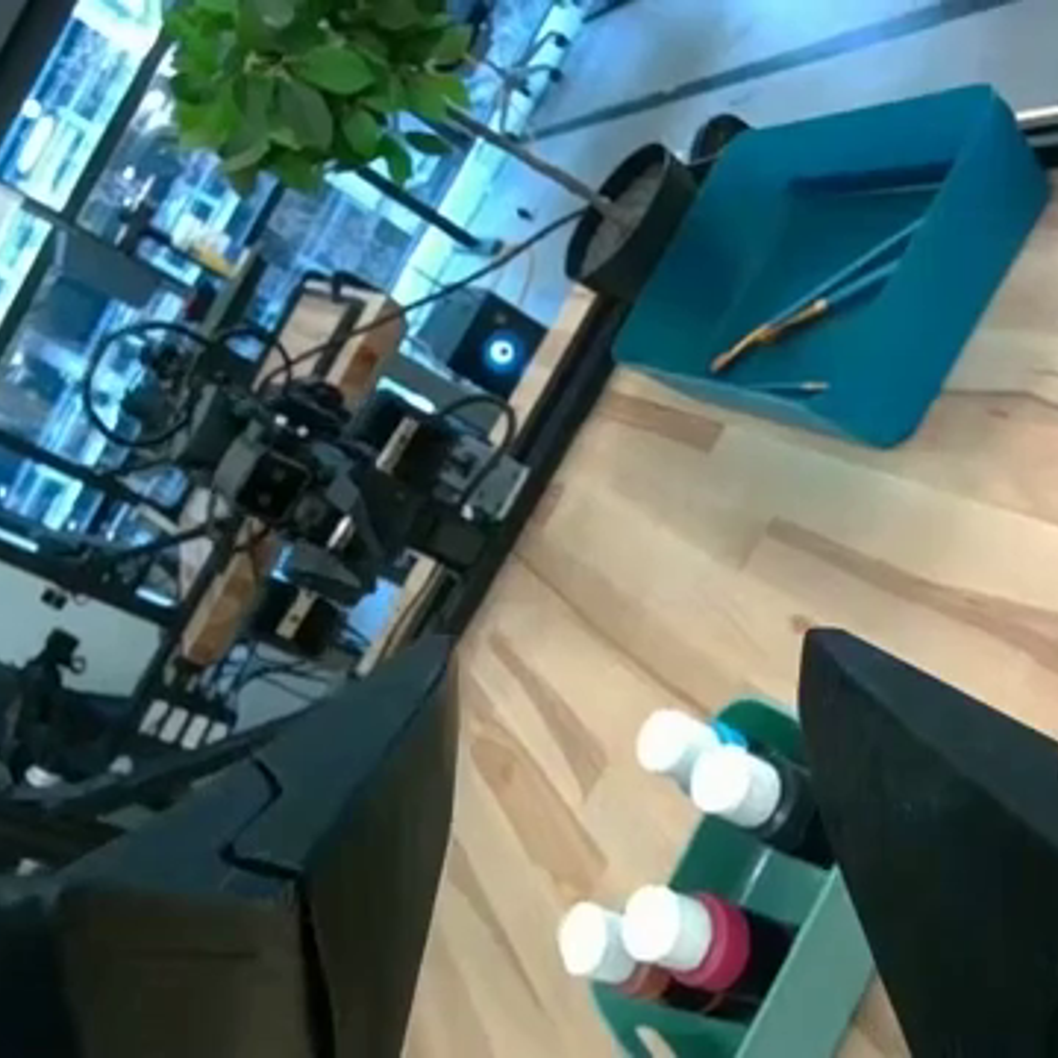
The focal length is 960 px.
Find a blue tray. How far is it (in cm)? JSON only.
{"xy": [771, 236], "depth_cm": 70.1}
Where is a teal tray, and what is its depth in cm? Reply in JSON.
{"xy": [730, 868], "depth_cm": 44.8}
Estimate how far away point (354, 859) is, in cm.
6.7
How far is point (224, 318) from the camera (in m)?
3.061
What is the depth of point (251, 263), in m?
3.060
